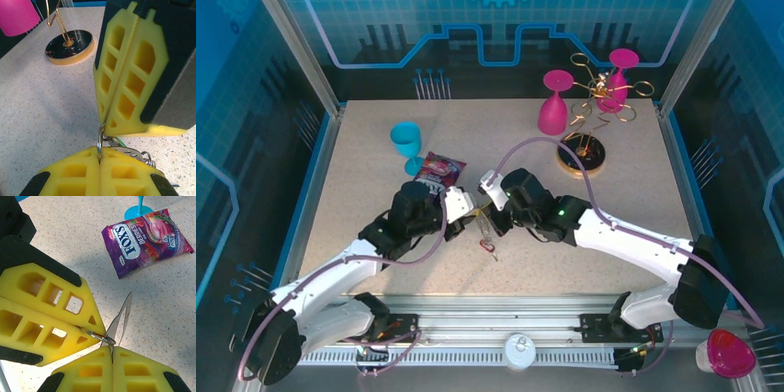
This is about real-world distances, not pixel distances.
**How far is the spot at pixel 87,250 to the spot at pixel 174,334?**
Around 252 mm.

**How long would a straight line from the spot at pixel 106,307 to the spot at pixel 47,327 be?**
Around 227 mm.

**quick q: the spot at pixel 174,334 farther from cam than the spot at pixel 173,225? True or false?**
False.

